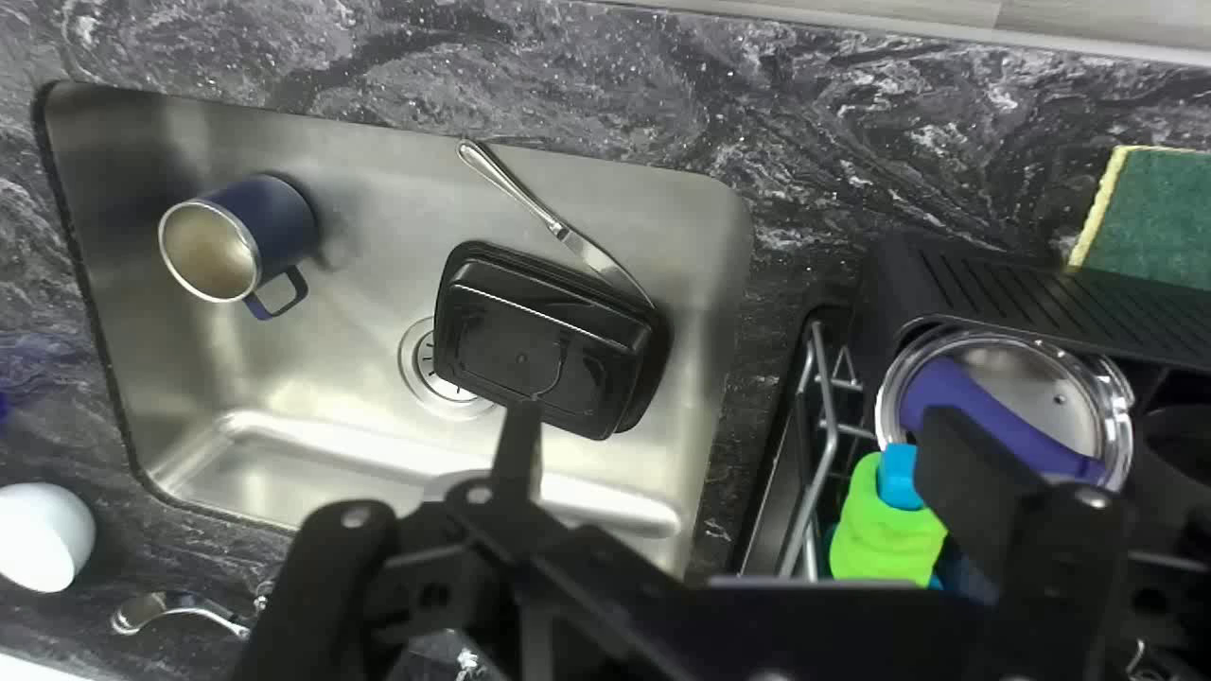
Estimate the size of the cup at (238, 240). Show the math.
Actual size ~ 11.9 cm
Endpoints: (217, 302), (260, 176)
Apparent size = sqrt((260 - 217)**2 + (302 - 176)**2) = 133 px
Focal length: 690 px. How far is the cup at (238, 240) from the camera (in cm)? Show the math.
Distance from the camera = focal length * actual size / apparent size = 690 * 11.9 / 133 = 61.7 cm
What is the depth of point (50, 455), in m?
0.704
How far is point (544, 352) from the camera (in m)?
0.639
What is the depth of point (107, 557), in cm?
75.9
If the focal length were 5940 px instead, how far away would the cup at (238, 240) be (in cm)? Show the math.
Distance from the camera = focal length * actual size / apparent size = 5940 * 11.9 / 133 = 531.5 cm
